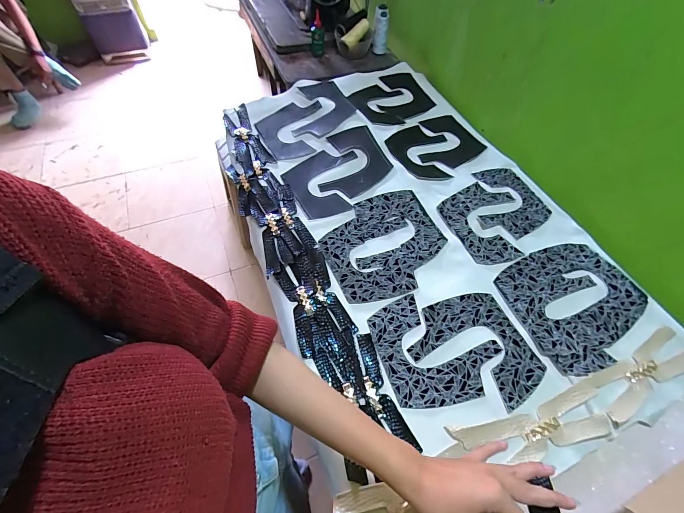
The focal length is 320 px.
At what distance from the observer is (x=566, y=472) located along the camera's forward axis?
439 mm

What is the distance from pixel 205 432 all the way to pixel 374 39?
1.113 m

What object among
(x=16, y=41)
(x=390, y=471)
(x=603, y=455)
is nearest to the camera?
(x=390, y=471)

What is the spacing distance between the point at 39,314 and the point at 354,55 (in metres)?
1.147

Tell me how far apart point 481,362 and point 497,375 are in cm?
2.7

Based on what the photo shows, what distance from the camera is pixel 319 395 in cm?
32.5

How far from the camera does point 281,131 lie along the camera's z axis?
0.818m

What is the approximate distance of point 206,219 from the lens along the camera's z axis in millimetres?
1664

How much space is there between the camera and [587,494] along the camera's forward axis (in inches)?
16.91

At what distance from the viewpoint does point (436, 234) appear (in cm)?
63.4

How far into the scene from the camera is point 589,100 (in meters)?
0.626

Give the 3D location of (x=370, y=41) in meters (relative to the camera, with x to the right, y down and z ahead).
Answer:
(0.088, -0.662, 0.969)

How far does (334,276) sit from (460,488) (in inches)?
14.70

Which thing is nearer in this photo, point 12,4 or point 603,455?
point 603,455

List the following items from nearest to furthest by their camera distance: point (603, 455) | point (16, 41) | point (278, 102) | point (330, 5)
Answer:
point (603, 455), point (278, 102), point (330, 5), point (16, 41)

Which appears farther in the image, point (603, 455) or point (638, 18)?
point (638, 18)

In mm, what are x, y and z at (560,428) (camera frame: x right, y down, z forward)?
(317, 248, 465)

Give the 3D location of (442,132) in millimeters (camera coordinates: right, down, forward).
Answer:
(264, -326, 827)

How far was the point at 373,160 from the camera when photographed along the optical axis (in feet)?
2.434

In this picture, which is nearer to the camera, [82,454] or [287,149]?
[82,454]

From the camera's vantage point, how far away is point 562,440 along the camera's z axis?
0.456m

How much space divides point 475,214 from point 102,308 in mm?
633

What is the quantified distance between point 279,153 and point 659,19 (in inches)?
28.66
